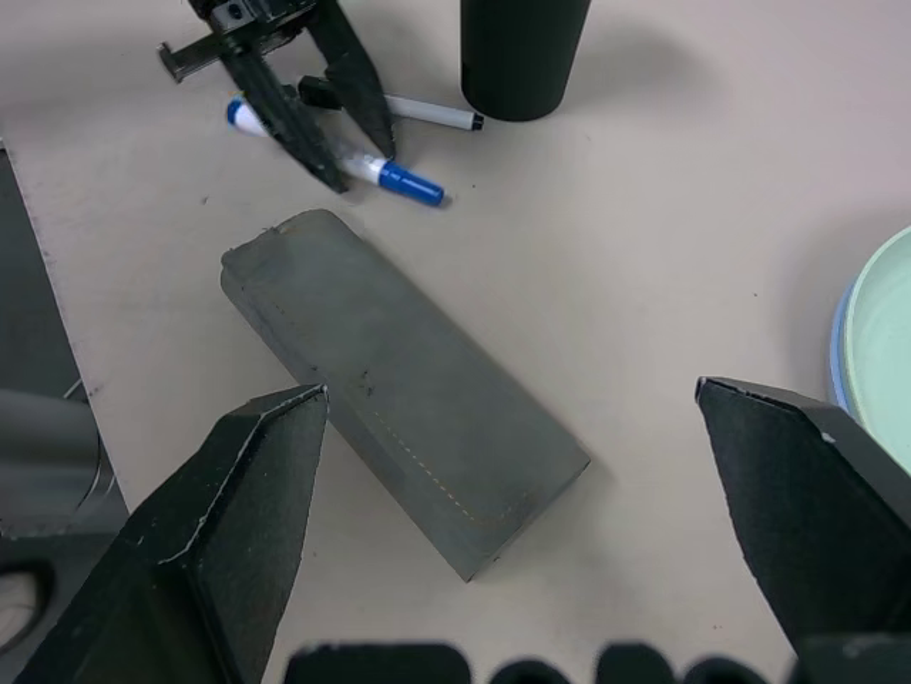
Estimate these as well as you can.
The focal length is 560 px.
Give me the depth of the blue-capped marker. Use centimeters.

25.3 cm.

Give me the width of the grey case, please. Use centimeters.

5.6 cm.

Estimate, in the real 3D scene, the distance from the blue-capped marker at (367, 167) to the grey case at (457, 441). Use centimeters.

13.7 cm.

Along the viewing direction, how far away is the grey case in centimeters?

18.3 cm.

